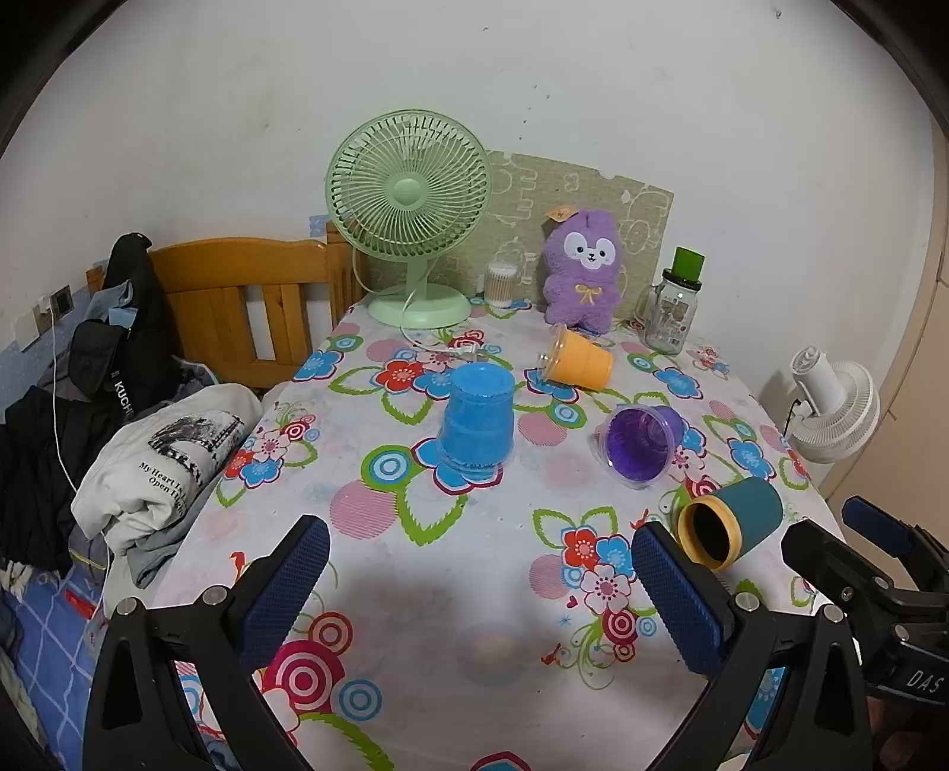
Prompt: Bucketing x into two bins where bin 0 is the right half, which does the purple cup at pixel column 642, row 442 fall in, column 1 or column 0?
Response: column 0

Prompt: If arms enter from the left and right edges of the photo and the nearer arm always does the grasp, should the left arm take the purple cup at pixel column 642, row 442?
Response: no

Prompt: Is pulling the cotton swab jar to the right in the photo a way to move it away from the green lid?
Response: no

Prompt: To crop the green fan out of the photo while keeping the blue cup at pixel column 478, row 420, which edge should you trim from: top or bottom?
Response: top

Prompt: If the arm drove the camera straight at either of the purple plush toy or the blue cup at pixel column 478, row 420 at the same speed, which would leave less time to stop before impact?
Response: the blue cup

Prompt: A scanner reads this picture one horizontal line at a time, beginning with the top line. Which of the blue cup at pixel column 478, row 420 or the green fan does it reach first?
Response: the green fan

